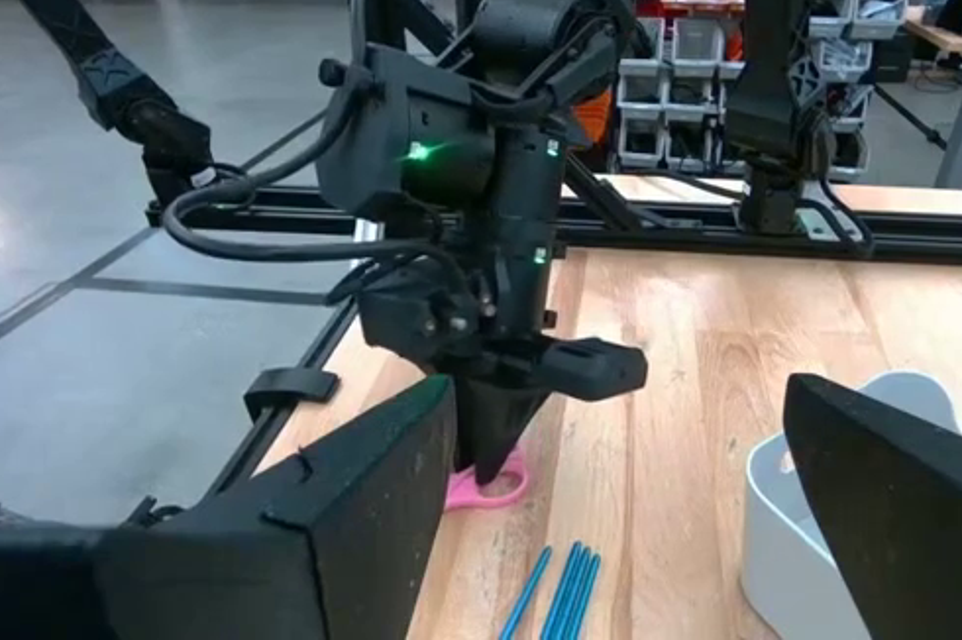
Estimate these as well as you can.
**What's the left-right, up-down, front-back correction to get the jaws on the scissors?**
66 millimetres left, 186 millimetres down and 209 millimetres forward.

**How far are the fingers' ends from the thin blue brush near x=586, y=589?**
The gap is 249 millimetres.

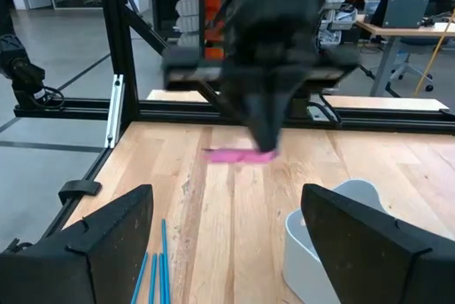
**What's the left-right, up-down, front-back correction to get the jaws on the blue brush near x=153, y=273?**
64 millimetres left, 196 millimetres down and 160 millimetres forward.

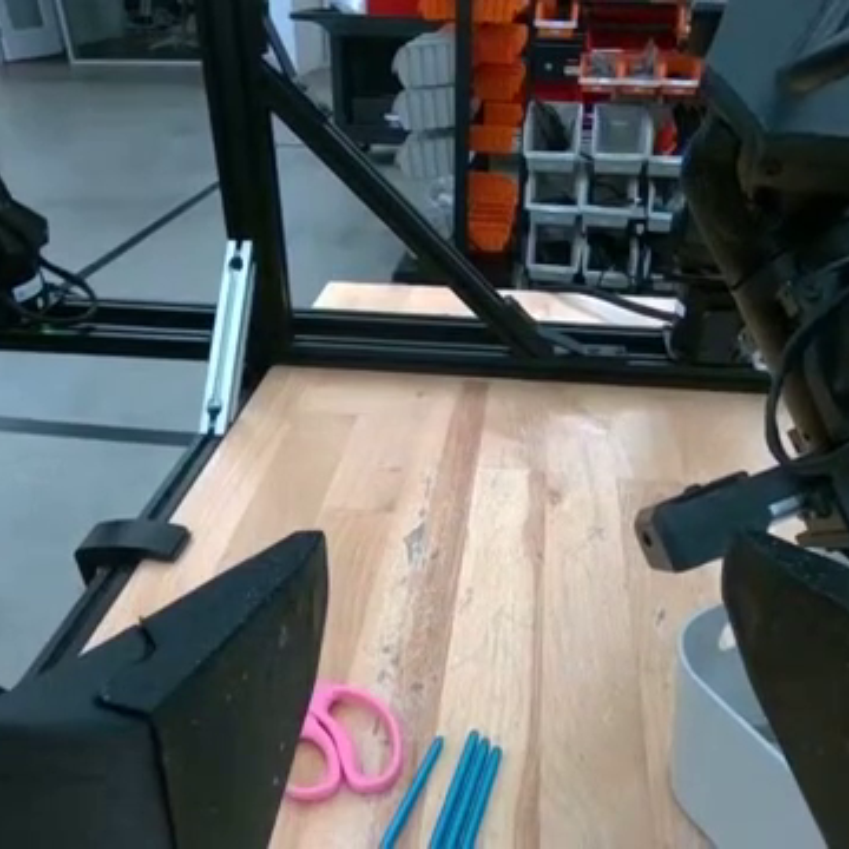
**What's the left-right, up-down, front-back correction to get the jaws on the blue brush near x=432, y=753?**
19 millimetres left, 194 millimetres down and 167 millimetres forward.

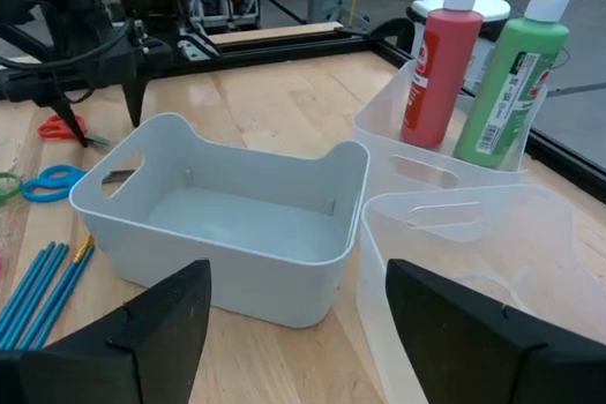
**What's the left-right, up-down, front-back correction to get the jaws on the bottle near x=530, y=42?**
216 millimetres right, 78 millimetres up and 249 millimetres forward.

